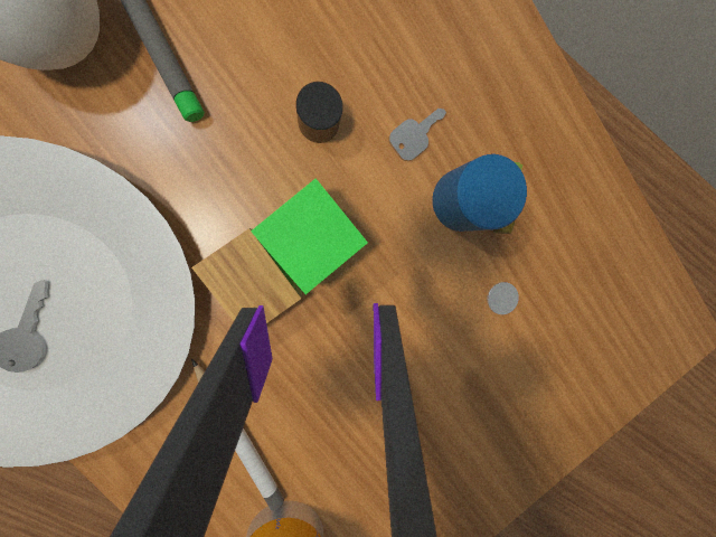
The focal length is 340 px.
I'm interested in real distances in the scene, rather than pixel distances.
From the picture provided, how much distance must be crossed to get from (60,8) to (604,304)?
0.381m

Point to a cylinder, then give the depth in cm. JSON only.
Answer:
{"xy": [319, 111], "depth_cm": 19.5}

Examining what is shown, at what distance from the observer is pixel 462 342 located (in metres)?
0.250

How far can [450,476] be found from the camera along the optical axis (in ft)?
0.847

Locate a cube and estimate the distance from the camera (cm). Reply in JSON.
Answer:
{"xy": [309, 236], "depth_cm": 18.4}

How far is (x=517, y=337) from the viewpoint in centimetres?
25.6

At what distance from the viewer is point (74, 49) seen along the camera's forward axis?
17.4 centimetres

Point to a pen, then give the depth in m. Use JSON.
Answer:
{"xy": [253, 463], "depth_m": 0.226}

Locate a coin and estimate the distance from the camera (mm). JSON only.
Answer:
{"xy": [502, 298], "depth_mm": 250}

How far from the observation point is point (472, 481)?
261 mm

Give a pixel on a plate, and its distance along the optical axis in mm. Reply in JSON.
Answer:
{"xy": [91, 304], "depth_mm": 210}

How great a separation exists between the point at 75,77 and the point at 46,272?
0.119m

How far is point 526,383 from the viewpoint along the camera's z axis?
0.260m

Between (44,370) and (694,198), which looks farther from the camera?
(694,198)

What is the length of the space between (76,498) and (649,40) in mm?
817

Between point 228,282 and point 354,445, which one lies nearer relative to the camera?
point 228,282

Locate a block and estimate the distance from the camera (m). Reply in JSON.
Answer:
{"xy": [247, 278], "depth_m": 0.199}

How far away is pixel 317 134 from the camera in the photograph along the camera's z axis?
0.677 ft

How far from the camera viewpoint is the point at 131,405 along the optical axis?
0.683ft

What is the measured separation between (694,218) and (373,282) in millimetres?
265

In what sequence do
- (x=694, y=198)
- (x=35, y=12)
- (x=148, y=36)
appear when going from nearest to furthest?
(x=35, y=12) → (x=148, y=36) → (x=694, y=198)

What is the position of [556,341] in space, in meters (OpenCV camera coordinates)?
(0.154, 0.057, 0.261)

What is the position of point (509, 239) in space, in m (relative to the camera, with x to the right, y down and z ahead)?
(0.112, -0.021, 0.249)
